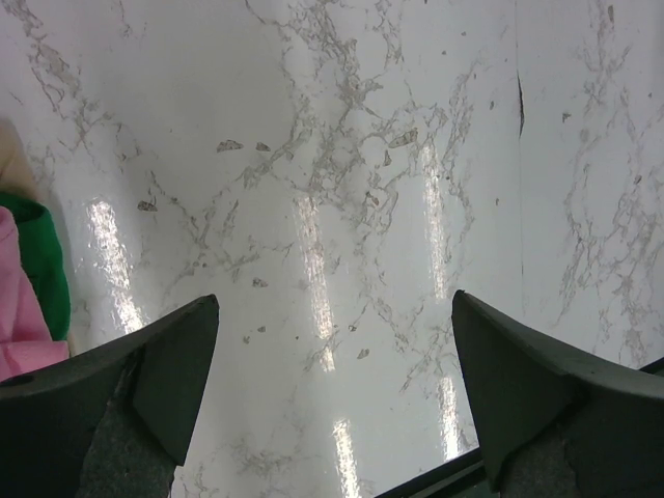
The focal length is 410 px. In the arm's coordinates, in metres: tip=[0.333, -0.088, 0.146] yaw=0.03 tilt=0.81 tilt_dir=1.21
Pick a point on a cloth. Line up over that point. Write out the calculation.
Cloth: pixel (43, 264)
Spot straight below the gripper: (260, 250)
Gap right in the image ≈ -0.118 m
Gap up in the image ≈ 0.004 m
Image right, in the arm's axes = (cos(yaw), sin(yaw)) = (cos(0.03), sin(0.03)) = (1.000, 0.030)
Image up, in the arm's axes = (-sin(yaw), cos(yaw)) = (-0.030, 1.000)
Move = gap right × image right + gap up × image up = -0.118 × (1.000, 0.030) + 0.004 × (-0.030, 1.000) = (-0.118, 0.000) m
Goal = tip + move = (0.333, -0.088) + (-0.118, 0.000) = (0.215, -0.088) m
Distance to move = √((-0.118)² + 0.000²) = 0.118 m
Lined up before moving (within 0.02 m)? 0.118 ≥ 0.02, so no
